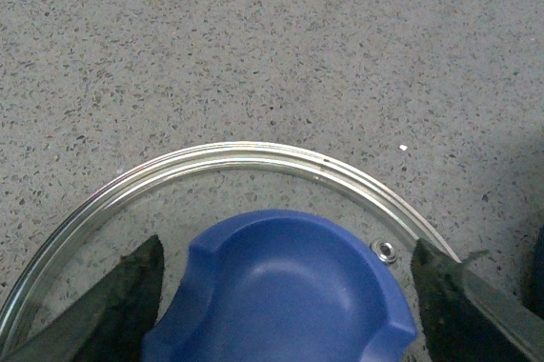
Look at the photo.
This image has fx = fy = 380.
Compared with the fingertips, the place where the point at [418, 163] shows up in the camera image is higher.
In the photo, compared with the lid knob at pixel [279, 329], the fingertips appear higher.
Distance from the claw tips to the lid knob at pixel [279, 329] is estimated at 2.1 centimeters.
